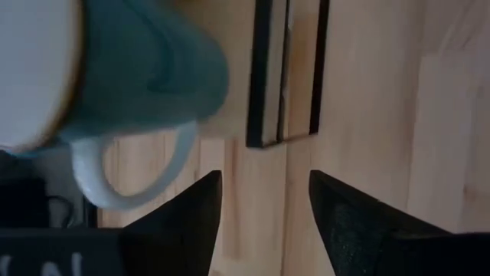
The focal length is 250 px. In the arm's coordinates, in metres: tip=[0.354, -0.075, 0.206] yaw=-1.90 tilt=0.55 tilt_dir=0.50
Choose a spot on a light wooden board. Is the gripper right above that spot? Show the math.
Light wooden board: at (400, 142)
Spot straight below the gripper: (328, 158)
Offset right in the picture: about 0.077 m
Offset up in the picture: about 0.019 m
Picture right, in the arm's axes = (cos(yaw), sin(yaw)) = (cos(-1.90), sin(-1.90)) = (-0.323, -0.946)
Picture up, in the arm's axes = (-sin(yaw), cos(yaw)) = (0.946, -0.323)
Move = offset right * picture right + offset up * picture up = 0.077 * (-0.323, -0.946) + 0.019 * (0.946, -0.323) = (-0.007, -0.079) m
New position = tip + move = (0.354, -0.075) + (-0.007, -0.079) = (0.347, -0.154) m
Length of the move = sqrt((-0.007)^2 + (-0.079)^2) = 0.079 m
Lined up (within 0.02 m)? 0.079 >= 0.02, so no
